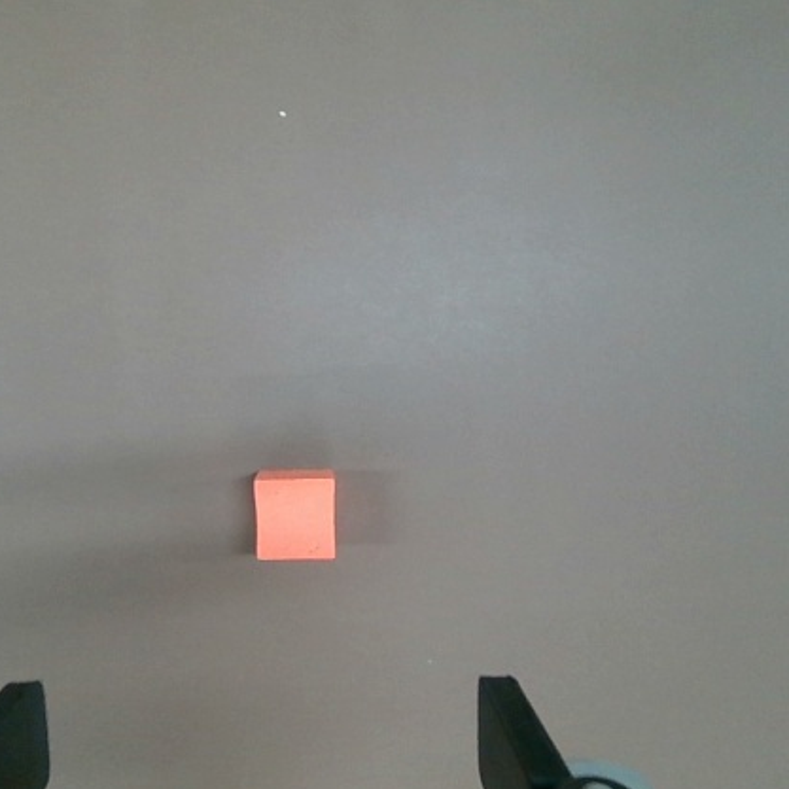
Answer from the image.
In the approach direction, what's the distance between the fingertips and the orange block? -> around 0.388 meters
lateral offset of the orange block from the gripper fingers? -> right by 0.003 meters
